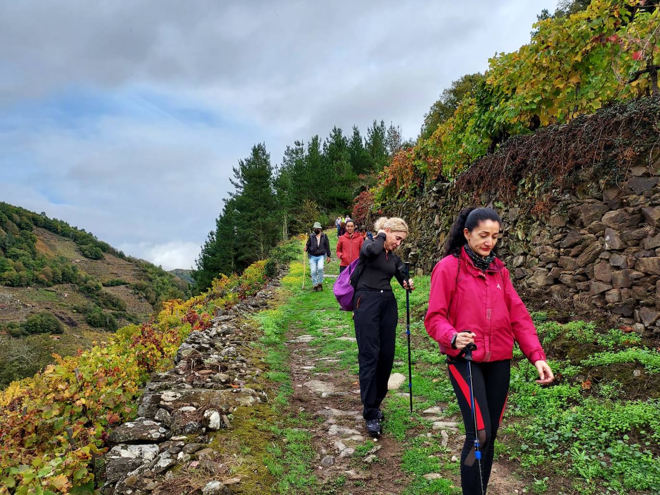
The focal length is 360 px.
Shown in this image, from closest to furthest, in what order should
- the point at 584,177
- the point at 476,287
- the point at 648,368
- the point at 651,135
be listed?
1. the point at 476,287
2. the point at 648,368
3. the point at 651,135
4. the point at 584,177

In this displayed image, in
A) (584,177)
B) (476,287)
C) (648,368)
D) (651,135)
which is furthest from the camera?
(584,177)

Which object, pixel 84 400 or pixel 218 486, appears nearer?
pixel 218 486

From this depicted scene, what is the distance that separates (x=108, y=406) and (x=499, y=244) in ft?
24.7

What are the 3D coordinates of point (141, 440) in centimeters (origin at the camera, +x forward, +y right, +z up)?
(348, -179, -184)

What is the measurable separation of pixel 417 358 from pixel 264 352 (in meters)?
2.79

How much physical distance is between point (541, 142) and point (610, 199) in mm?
1886

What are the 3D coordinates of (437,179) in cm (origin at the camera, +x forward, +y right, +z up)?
(1266, 374, 235)

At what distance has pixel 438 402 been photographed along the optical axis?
490 centimetres

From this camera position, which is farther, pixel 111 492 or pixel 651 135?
pixel 651 135

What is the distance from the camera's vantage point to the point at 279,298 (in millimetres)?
12523

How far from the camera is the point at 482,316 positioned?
8.41ft

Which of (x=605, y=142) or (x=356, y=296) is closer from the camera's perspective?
(x=356, y=296)

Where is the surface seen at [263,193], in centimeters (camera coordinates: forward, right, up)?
(3569, -646, 526)

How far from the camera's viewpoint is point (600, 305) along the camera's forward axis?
527cm

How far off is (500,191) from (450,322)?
6.23m

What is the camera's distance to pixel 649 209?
15.5 feet

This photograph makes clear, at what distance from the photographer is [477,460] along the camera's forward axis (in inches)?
94.4

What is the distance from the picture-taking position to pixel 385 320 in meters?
4.19

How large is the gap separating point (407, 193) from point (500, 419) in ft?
42.9

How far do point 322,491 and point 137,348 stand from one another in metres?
4.96

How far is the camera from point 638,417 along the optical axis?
341cm

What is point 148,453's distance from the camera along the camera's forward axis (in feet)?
10.7
